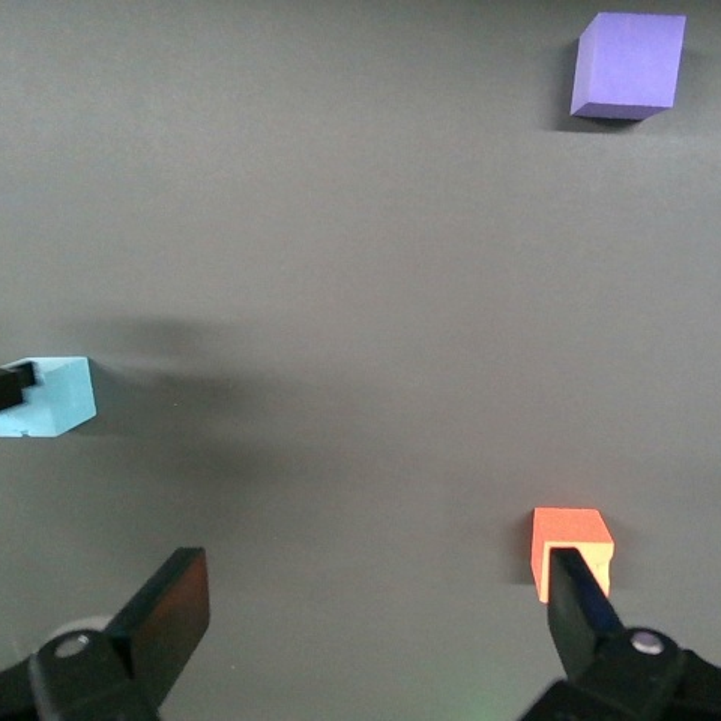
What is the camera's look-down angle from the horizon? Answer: 74°
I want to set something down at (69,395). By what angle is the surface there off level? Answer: 86°
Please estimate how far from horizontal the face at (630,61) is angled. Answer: 1°
